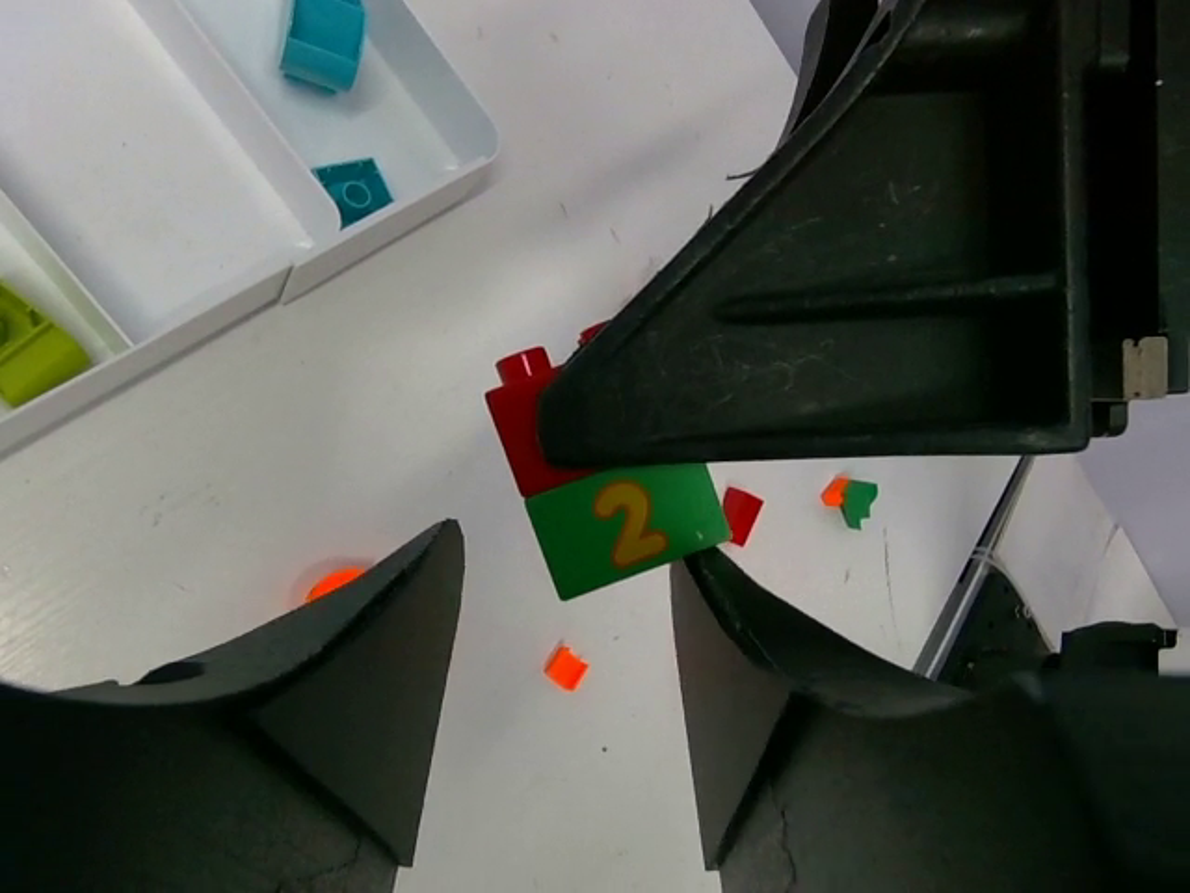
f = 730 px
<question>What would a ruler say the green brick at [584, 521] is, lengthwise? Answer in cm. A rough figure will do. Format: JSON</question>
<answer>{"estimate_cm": 3}</answer>
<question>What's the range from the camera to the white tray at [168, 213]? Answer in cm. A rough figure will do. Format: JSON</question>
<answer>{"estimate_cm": 32}</answer>
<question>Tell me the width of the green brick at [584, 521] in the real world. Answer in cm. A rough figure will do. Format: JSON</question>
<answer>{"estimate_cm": 2}</answer>
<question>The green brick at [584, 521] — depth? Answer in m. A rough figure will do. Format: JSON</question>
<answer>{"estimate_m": 0.12}</answer>
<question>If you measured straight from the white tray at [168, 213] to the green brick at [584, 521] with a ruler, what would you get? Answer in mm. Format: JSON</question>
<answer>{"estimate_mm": 291}</answer>
